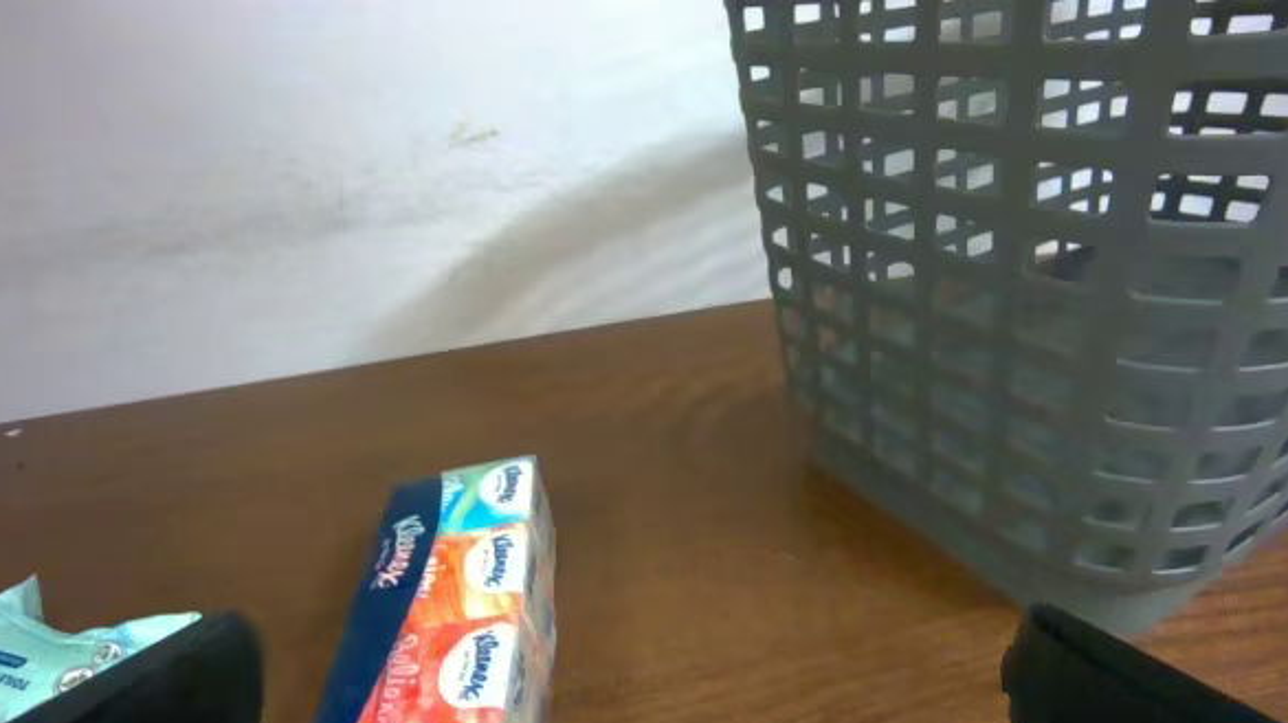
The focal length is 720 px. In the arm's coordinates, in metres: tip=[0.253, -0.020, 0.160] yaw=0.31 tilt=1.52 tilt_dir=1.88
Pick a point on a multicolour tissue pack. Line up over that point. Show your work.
Multicolour tissue pack: pixel (431, 713)
Spot straight below the gripper: below the image
Error right in the image ≈ -0.086 m
Error up in the image ≈ 0.085 m
Image right, in the arm's axes = (cos(yaw), sin(yaw)) = (cos(0.31), sin(0.31)) = (0.952, 0.305)
Image up, in the arm's axes = (-sin(yaw), cos(yaw)) = (-0.305, 0.952)
Move = error right × image right + error up × image up = -0.086 × (0.952, 0.305) + 0.085 × (-0.305, 0.952) = (-0.108, 0.055) m
Goal = tip + move = (0.253, -0.020) + (-0.108, 0.055) = (0.145, 0.035) m
Distance to move = √((-0.108)² + 0.055²) = 0.121 m
Lined up already (within 0.02 m)? 0.121 ≥ 0.02, so no
